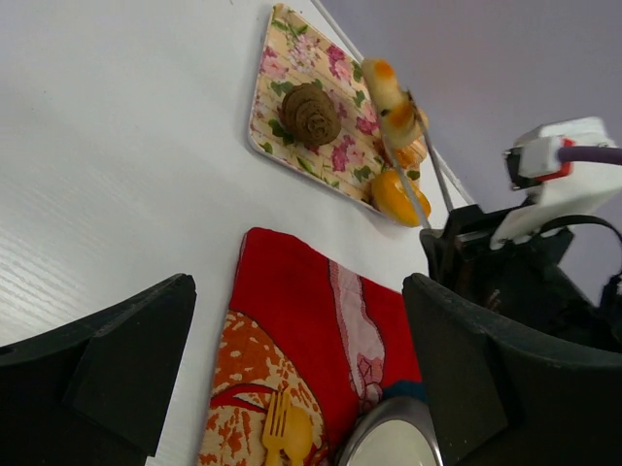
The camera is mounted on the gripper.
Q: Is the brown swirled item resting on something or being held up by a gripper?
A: It is resting on the flowered tray.
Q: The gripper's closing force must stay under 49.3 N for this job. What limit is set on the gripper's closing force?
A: Under 49.3 N
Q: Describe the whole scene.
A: A pale tabletop holds a tray with pink flowers and green leaves, with a brown swirled item on it and yellow and orange items near its edge. Closer to the camera are a red patterned cloth, yellow utensils and a round metal-rimmed container. Another robot arm reaches in from the right, with a yellowish, brown-spotted item at its gripper.
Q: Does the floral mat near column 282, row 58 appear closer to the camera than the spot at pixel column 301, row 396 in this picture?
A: No.
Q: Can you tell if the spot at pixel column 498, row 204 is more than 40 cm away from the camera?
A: Yes.
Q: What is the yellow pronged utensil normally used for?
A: Picking up and eating food
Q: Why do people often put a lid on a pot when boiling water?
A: A lid traps heat so the water boils sooner.
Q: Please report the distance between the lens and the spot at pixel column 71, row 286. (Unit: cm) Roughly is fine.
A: Around 27 cm.
